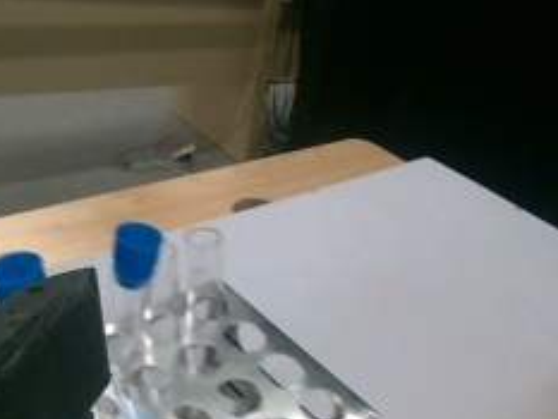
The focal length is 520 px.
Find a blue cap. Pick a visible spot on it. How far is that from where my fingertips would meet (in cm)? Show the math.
Where the fingertips would meet: pixel (347, 287), depth ≈ 11.2 cm
Blue cap: pixel (137, 235), depth ≈ 17.6 cm
Ahead = object depth - fingertip depth = 17.6 - 11.2 = 6.4 cm
Right of the fingertips ≈ -6.5 cm
Down from the fingertips ≈ -1.6 cm
Total distance = √(ahead² + right² + down²) = √(6.4² + (-6.5)² + (-1.6)²) = 9.3 cm
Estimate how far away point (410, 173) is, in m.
0.577
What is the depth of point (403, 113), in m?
1.415
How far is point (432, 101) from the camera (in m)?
1.335
